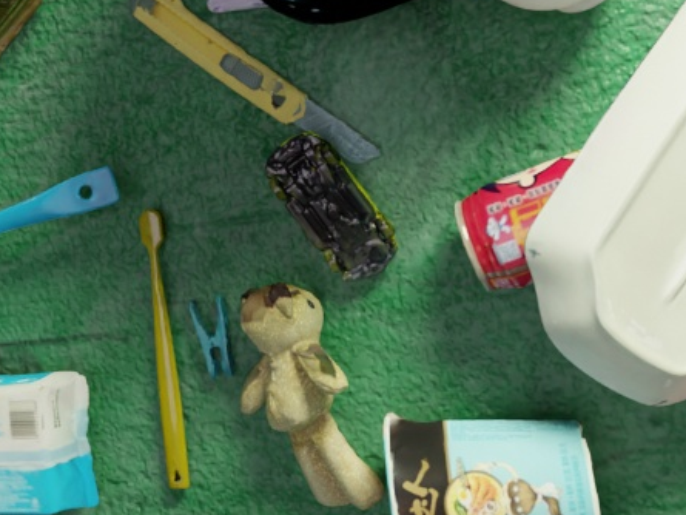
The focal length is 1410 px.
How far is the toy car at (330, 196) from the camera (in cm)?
91.8
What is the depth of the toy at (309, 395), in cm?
91.3
